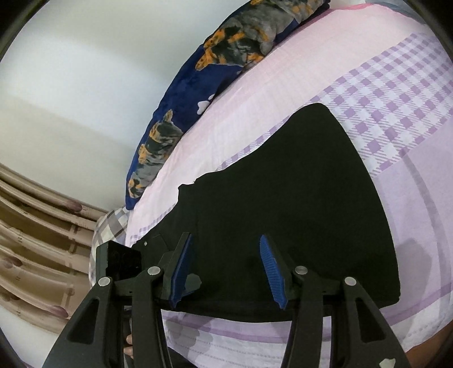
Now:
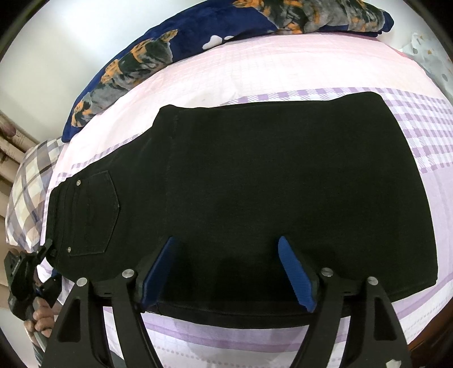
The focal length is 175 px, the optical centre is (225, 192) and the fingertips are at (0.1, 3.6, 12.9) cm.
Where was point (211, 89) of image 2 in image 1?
[208, 157]
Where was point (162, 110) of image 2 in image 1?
[179, 188]
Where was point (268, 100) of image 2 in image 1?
[238, 159]
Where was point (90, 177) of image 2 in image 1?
[151, 238]
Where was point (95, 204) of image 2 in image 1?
[157, 256]
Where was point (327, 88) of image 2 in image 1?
[278, 123]
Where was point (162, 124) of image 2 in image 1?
[182, 198]
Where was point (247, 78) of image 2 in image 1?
[226, 140]
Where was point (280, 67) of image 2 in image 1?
[247, 117]
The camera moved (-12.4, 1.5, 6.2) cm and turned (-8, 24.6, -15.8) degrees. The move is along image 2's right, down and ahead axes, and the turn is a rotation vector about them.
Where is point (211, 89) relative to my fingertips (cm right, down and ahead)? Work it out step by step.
Same point in image 1: (208, 157)
Lens distortion: significant, but it mostly cancels in the depth
Without the rotation = (208, 157) rotated by (8, -24.6, 15.8) degrees = (138, 108)
Parallax in x = 138 - 211 = -73 px
Pixels from centre = 138 - 225 = -87 px
Depth = (focal length * move right - pixels from centre * move ahead) / parallax = (175 * (-12.4) - (-87) * 6.2) / (-73) = (-2170 - (-539.4)) / (-73) = -1630.6 / (-73) = 22.3 cm
Right of the camera ~ -2.1 cm
Down from the camera ~ -15.1 cm
From the fingertips = (right, down, depth) - fingertips = (-2.1, -15.1, 22.3) - (0.1, 3.6, 12.9) = (-2.2, -18.7, 9.4) cm
Between the fingers? no
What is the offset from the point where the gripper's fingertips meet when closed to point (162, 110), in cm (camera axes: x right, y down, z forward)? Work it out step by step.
Same point in image 1: (179, 188)
Lens distortion: too large to triangulate
Depth ~ 19.1 cm
Right of the camera ~ -8.0 cm
Down from the camera ~ -10.2 cm
From the fingertips = (right, down, depth) - fingertips = (-8.0, -10.2, 19.1) - (0.1, 3.6, 12.9) = (-8.1, -13.8, 6.2) cm
Between the fingers? no
